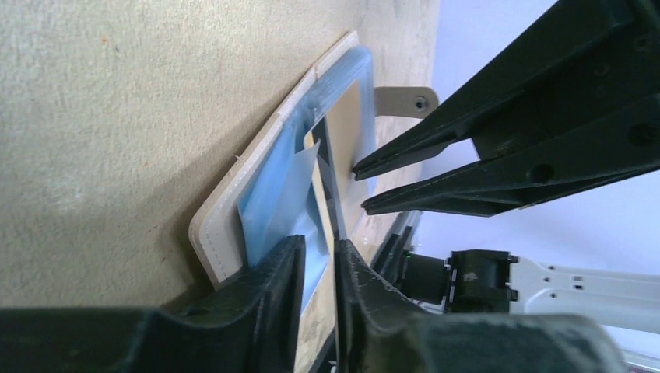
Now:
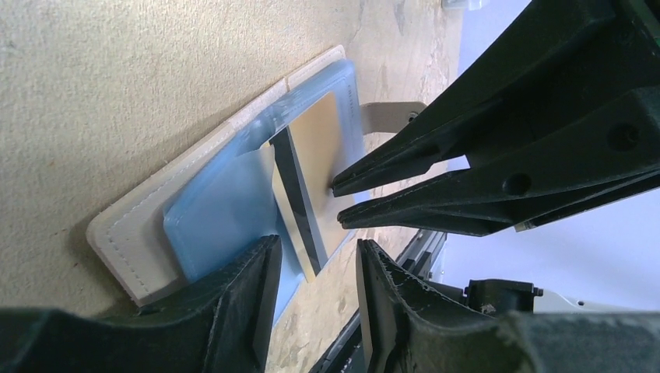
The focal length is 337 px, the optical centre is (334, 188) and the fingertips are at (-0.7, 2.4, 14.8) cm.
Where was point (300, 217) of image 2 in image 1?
[330, 203]
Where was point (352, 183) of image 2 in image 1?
[376, 167]
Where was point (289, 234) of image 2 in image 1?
[322, 219]
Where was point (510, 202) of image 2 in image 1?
[530, 188]
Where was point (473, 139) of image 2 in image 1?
[481, 125]
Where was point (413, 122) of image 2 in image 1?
[436, 109]
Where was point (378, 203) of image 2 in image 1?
[406, 190]
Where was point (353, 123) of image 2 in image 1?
[369, 109]
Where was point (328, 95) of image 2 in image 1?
[354, 84]
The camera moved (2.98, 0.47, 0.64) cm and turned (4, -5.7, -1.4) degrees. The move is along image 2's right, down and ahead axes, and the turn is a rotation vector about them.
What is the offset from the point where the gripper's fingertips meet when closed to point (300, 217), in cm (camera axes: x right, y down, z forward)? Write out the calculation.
Same point in image 1: (330, 203)
Lens distortion: small
Corrected for the turn = (330, 203) rotated by (-4, 5.7, 1.4) degrees = (363, 227)
Disparity in x = 363 − 300 = 63 px
Pixels from centre = 363 − 334 = 29 px
Depth = (focal length × move right − pixels from centre × move ahead) / disparity = (337 × 2.98 − 29 × 0.64) / 63 = (1004.26 − 18.56) / 63 = 985.7 / 63 = 15.6 cm
Right of the camera = (x − centre x) × depth / focal length = (300 − 334) × 15.6 / 337 = -1.6 cm
Down from the camera = (y − centre y) × depth / focal length = (217 − 188) × 15.6 / 337 = 1.3 cm
Offset = (right, down, depth) − fingertips = (-1.6, 1.3, 15.6) − (-0.7, 2.4, 14.8) = (-0.9, -1.1, 0.8) cm
Between the fingers? maybe
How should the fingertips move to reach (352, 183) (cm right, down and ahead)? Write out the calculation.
Same point in image 1: (376, 167)
Lens distortion: small
Corrected for the turn = (376, 167) rotated by (-4, 5.7, 1.4) degrees = (411, 192)
Disparity in x = 411 − 352 = 59 px
Pixels from centre = 411 − 334 = 77 px
Depth = (focal length × move right − pixels from centre × move ahead) / disparity = (337 × 2.98 − 77 × 0.64) / 59 = (1004.26 − 49.28) / 59 = 954.98 / 59 = 16.2 cm
Right of the camera = (x − centre x) × depth / focal length = (352 − 334) × 16.2 / 337 = 0.9 cm
Down from the camera = (y − centre y) × depth / focal length = (183 − 188) × 16.2 / 337 = -0.2 cm
Offset = (right, down, depth) − fingertips = (0.9, -0.2, 16.2) − (-0.7, 2.4, 14.8) = (1.6, -2.6, 1.4) cm
Between the fingers? no
